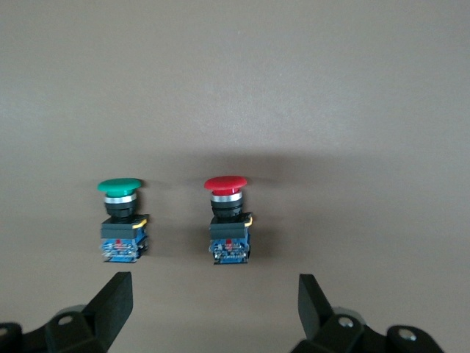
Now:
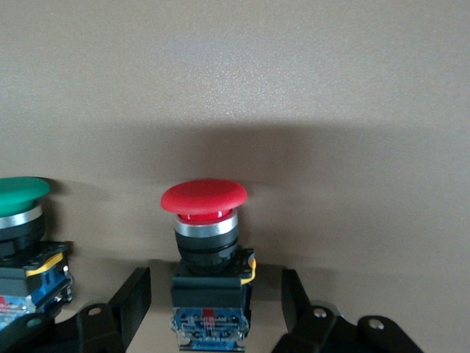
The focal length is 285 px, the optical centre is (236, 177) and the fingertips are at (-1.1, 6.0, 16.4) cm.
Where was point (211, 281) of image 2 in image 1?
[229, 225]
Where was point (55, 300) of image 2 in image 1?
[140, 247]
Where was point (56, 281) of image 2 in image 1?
[142, 235]
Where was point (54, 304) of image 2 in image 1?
[140, 249]
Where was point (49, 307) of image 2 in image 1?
[138, 249]
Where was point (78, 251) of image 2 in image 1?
[152, 220]
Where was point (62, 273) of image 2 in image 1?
[143, 232]
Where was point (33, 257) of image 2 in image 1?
[133, 220]
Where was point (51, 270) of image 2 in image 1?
[141, 228]
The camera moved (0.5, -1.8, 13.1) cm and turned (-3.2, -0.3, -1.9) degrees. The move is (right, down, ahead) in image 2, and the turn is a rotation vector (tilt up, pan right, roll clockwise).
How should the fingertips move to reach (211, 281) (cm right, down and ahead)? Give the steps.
Match in image 1: (229, 225)
Lens distortion: small
Without the rotation = (229, 225) rotated by (3.2, 0.3, 1.9) degrees = (229, 209)
Parallax in y = 209 − 281 = -72 px
Pixels from centre = 209 − 177 = 32 px
Depth = (focal length × move down − pixels from centre × move ahead) / parallax = (285 × (-1.8) − 32 × 13.1) / (-72) = (-513 − 419.2) / (-72) = -932.2 / (-72) = 12.9 cm
Right of the camera = (x − centre x) × depth / focal length = (211 − 236) × 12.9 / 285 = -1.1 cm
Down from the camera = (y − centre y) × depth / focal length = (281 − 177) × 12.9 / 285 = 4.7 cm
Offset = (right, down, depth) − fingertips = (-1.1, 4.7, 12.9) − (-1.1, 6.0, 16.4) = (0.0, -1.3, -3.5) cm
If I closed now, would that point be between the fingertips? maybe
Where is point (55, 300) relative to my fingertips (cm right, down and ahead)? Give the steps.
Match in image 1: (140, 247)
Lens distortion: small
Without the rotation = (140, 247) rotated by (3.2, 0.3, 1.9) degrees = (141, 227)
Parallax in x = 141 − 55 = 86 px
Pixels from centre = 141 − 236 = -95 px
Depth = (focal length × move right − pixels from centre × move ahead) / parallax = (285 × 0.5 − (-95) × 13.1) / 86 = (142.5 − (-1244.5)) / 86 = 1387 / 86 = 16.1 cm
Right of the camera ≈ -10.4 cm
Down from the camera ≈ 7.0 cm
Offset = (right, down, depth) − fingertips = (-10.4, 7.0, 16.1) − (-1.1, 6.0, 16.4) = (-9.3, 1.0, -0.3) cm
If I closed now, would that point be between the fingertips? no
